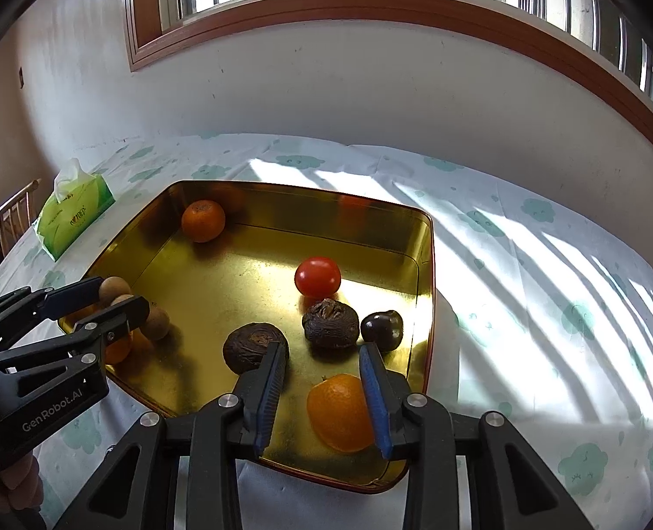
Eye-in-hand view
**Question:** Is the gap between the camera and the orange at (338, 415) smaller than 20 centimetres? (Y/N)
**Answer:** Y

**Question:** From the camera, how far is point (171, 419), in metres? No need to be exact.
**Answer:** It's about 0.06 metres away.

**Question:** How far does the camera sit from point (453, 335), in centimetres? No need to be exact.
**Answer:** 17 centimetres from the camera.

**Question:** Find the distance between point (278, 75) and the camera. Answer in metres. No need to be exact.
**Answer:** Its depth is about 0.45 metres.

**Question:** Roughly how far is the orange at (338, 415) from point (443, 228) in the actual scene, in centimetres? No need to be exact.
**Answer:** Around 21 centimetres, point to point.

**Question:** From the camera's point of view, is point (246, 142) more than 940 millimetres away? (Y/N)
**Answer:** N

